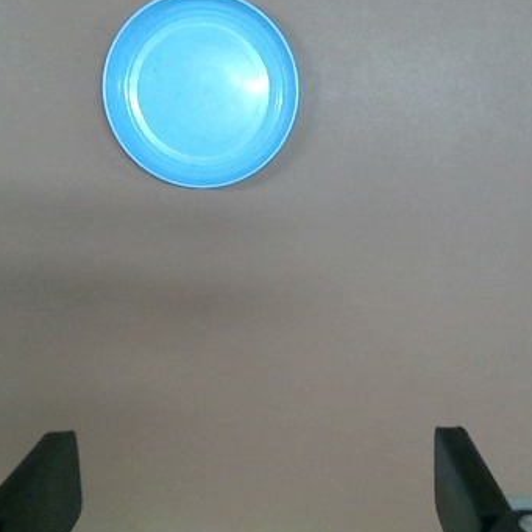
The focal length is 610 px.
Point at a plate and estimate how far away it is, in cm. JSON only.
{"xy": [202, 91], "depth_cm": 62.2}
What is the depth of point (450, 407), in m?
0.689
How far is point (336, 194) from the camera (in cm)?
64.9
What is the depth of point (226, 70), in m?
0.620
